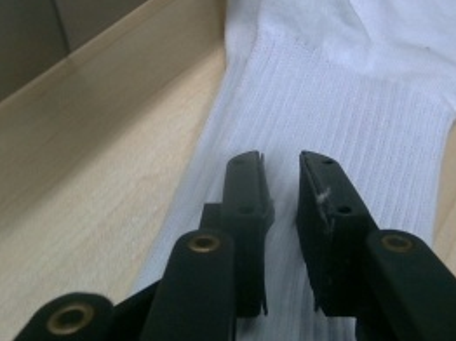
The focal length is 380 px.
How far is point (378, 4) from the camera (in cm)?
16.4
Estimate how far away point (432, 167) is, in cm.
12.5
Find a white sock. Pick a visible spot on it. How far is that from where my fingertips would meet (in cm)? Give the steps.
Where the fingertips would meet: pixel (276, 185), depth ≈ 11.4 cm
White sock: pixel (329, 94), depth ≈ 13.0 cm
Ahead = object depth - fingertip depth = 13.0 - 11.4 = 1.6 cm
Right of the fingertips ≈ 2.0 cm
Down from the fingertips ≈ -3.0 cm
Distance = √(ahead² + right² + down²) = √(1.6² + 2.0² + (-3.0)²) = 3.9 cm
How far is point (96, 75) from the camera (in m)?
0.13
